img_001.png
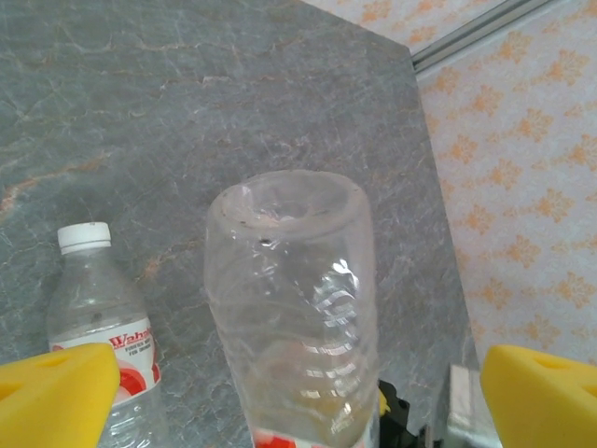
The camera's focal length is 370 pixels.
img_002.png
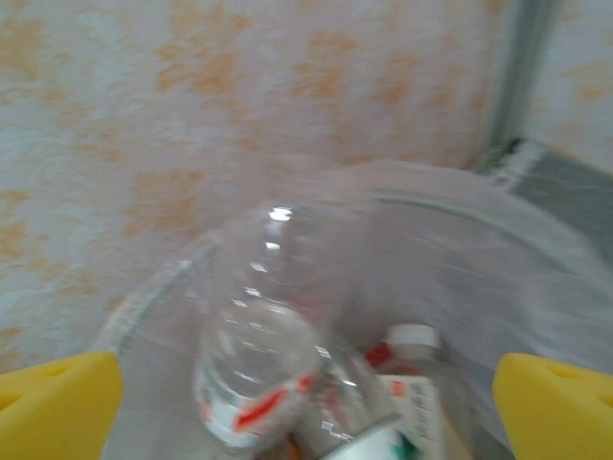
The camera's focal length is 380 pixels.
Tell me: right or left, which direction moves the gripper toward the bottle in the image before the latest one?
left
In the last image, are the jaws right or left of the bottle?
left
